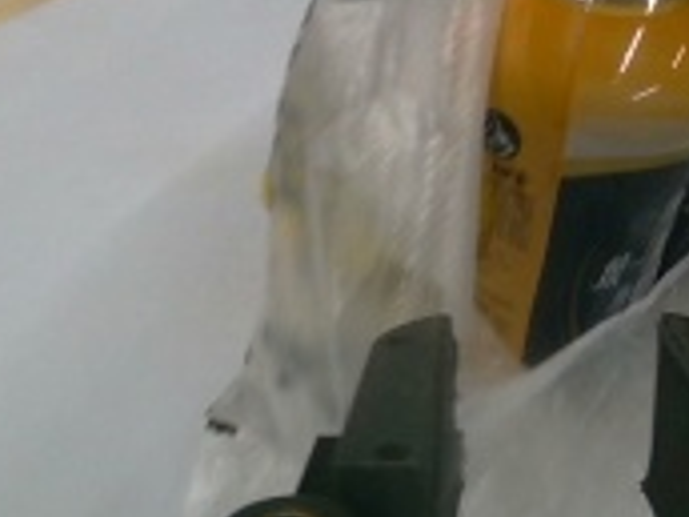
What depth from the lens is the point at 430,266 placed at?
0.489 ft

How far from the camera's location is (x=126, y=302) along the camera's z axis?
0.31m

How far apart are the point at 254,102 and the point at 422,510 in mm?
338

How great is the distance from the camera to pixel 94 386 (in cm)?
28.1

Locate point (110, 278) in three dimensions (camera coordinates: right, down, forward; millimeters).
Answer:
(-79, 8, 316)

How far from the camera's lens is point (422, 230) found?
0.15 meters

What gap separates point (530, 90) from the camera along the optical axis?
165 millimetres

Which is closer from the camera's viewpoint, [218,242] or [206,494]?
[206,494]

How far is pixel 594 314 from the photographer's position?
20.5 centimetres

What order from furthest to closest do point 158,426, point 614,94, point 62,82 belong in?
point 62,82 > point 158,426 > point 614,94

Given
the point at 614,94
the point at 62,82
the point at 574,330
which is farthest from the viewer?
the point at 62,82

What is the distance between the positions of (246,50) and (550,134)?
0.932 feet

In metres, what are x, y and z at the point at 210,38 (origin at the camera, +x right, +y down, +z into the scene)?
(-0.061, -0.103, 0.436)

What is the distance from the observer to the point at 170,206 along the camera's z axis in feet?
1.13

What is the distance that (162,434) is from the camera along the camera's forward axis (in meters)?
0.27

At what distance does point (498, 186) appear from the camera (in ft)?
0.60

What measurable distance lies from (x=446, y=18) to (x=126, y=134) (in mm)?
241

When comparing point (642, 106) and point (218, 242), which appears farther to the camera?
point (218, 242)

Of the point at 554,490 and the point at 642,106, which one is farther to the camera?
the point at 554,490

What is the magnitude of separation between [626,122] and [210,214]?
0.678 feet

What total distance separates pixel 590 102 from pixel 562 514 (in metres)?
0.13

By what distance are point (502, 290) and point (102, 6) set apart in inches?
12.70

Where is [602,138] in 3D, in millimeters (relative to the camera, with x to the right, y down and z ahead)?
(50, -23, 165)
